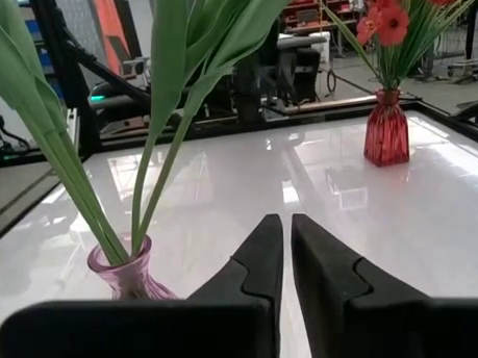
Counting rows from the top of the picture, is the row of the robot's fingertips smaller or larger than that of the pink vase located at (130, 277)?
smaller
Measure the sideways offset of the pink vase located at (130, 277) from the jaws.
left by 0.071 metres
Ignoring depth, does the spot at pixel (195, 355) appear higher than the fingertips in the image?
no
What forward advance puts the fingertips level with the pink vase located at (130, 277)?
around 0.039 metres
